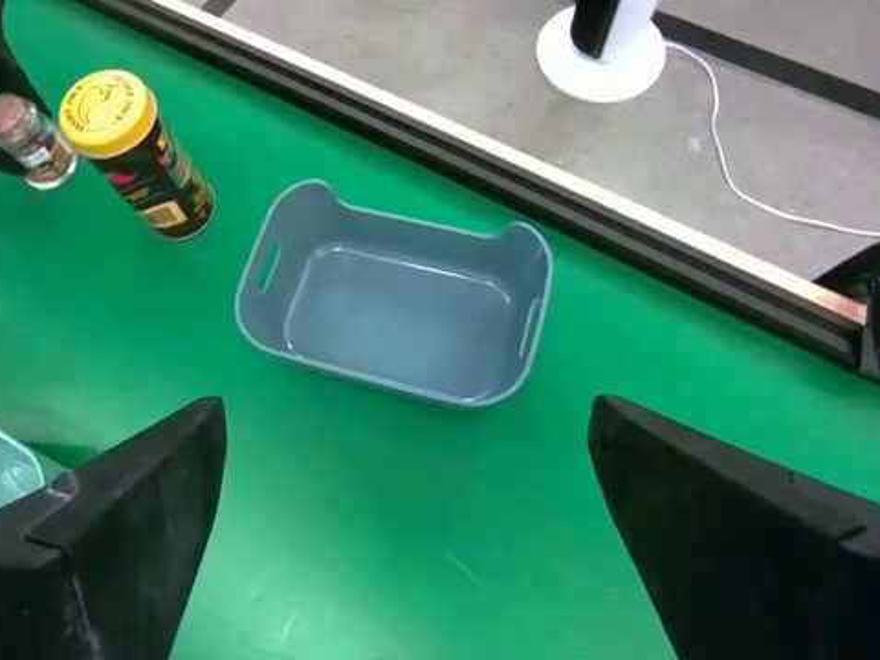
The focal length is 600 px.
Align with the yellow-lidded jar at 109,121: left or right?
left

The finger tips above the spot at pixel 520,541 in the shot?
yes

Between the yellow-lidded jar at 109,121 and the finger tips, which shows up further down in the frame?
the finger tips

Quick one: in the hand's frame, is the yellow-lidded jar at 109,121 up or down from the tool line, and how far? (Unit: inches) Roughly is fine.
2 in up

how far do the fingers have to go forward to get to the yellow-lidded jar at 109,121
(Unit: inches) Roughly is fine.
around 9 in

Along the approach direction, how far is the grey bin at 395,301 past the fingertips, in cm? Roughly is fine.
around 25 cm

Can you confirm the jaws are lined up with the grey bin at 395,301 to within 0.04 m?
no

